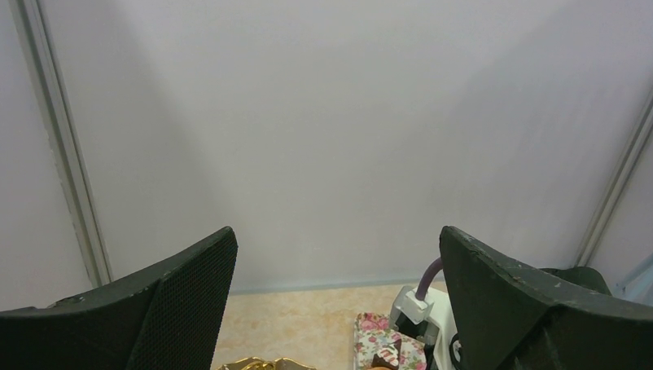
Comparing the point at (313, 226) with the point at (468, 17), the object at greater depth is the point at (313, 226).
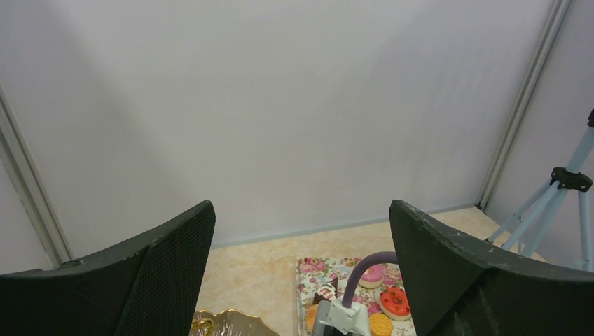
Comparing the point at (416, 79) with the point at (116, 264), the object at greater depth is the point at (416, 79).
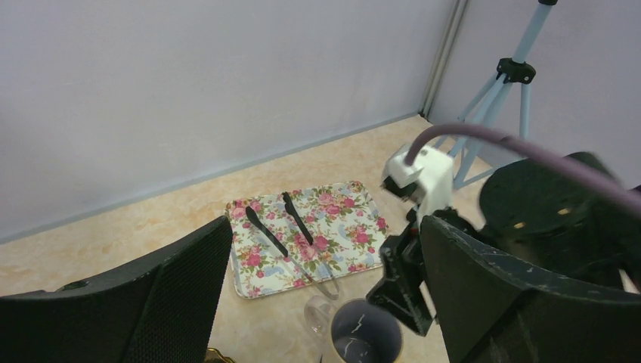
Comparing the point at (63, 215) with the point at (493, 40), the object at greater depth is the point at (493, 40).
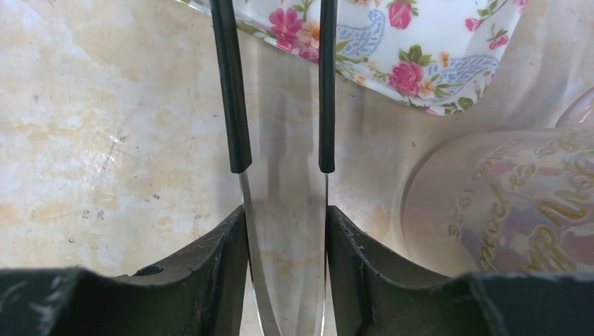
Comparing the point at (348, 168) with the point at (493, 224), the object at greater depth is the point at (348, 168).
